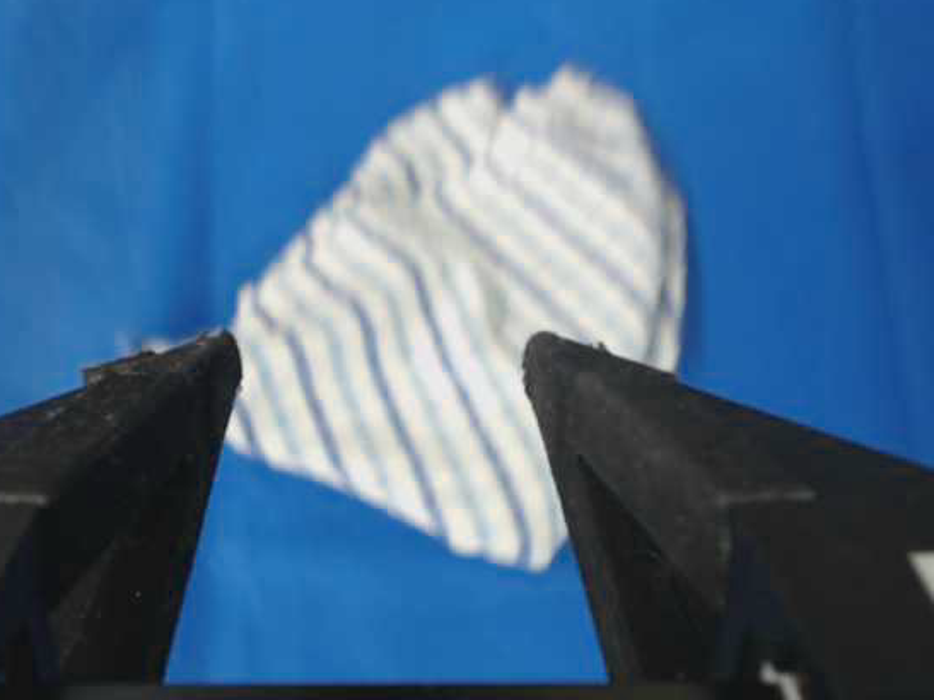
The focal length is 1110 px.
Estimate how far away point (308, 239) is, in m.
0.44
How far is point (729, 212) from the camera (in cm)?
45.2
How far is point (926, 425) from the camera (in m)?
0.42
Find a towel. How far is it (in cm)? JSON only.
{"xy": [475, 308], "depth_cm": 42.4}
